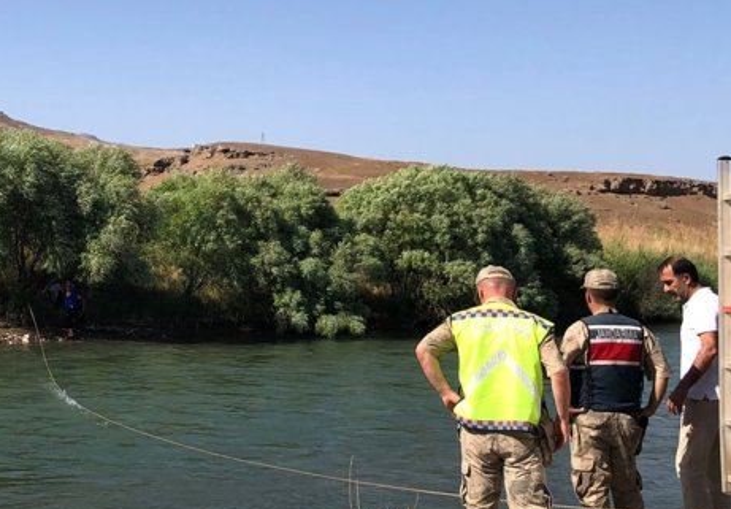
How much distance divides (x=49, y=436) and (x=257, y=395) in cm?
569

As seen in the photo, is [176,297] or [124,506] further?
[176,297]

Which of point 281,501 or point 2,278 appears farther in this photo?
point 2,278

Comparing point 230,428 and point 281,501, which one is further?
point 230,428

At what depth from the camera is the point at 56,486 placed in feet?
43.2

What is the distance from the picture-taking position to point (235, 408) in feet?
64.5

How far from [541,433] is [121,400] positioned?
1525 cm

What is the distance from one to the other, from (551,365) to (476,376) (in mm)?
471

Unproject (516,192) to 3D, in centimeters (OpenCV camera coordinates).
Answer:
(633, -260, 4241)

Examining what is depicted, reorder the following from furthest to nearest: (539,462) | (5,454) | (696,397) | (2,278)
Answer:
(2,278), (5,454), (696,397), (539,462)

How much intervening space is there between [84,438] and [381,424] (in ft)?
16.8

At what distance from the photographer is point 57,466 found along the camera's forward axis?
46.8 feet

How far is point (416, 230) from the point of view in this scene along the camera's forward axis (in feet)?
126

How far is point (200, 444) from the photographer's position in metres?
16.1

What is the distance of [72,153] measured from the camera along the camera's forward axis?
3282 centimetres

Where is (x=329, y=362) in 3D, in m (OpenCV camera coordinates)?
(-0.98, 2.91, 27.46)

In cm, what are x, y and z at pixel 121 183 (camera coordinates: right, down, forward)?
(-765, -224, 3216)

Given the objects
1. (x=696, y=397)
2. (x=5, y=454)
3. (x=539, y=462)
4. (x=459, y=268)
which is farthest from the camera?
(x=459, y=268)

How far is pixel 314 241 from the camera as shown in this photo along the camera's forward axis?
35970mm

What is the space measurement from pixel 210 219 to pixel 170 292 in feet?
9.52

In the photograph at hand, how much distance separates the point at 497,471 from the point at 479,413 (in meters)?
0.41

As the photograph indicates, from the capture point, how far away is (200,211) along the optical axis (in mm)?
34583

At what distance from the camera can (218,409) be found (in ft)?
64.0
